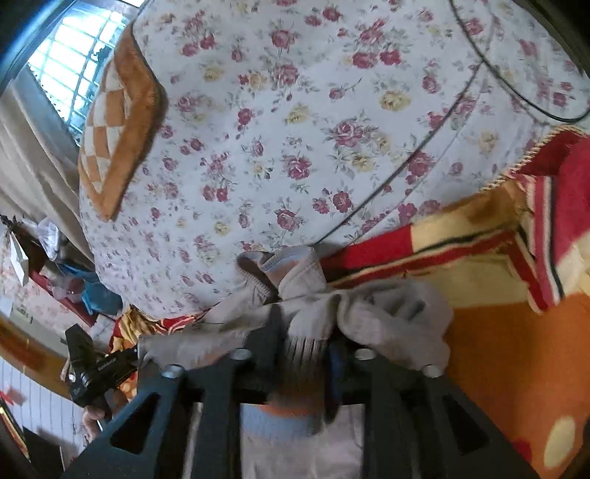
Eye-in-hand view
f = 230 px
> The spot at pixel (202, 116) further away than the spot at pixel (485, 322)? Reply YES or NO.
YES
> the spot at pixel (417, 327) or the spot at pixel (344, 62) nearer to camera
the spot at pixel (417, 327)
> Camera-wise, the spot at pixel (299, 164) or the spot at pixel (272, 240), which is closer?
the spot at pixel (299, 164)
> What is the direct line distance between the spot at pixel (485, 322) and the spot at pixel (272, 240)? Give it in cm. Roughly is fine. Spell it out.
twenty-four centimetres
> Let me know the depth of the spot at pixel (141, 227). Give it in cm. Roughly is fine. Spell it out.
forty centimetres
